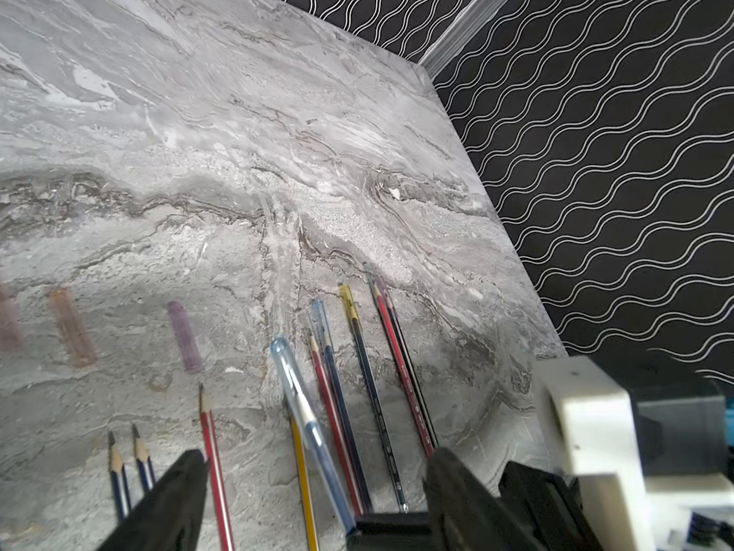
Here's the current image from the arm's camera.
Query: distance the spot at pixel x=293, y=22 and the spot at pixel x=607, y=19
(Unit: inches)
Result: Approximately 19.5 inches.
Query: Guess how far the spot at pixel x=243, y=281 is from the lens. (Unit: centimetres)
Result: I'd estimate 27.6 centimetres.
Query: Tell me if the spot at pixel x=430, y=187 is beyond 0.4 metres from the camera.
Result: Yes.
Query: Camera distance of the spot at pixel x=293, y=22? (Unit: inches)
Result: Maybe 19.3 inches.
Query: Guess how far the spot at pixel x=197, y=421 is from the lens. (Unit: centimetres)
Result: Depth: 21.4 centimetres.
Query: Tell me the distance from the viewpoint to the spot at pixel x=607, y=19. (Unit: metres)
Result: It's roughly 0.606 metres from the lens.
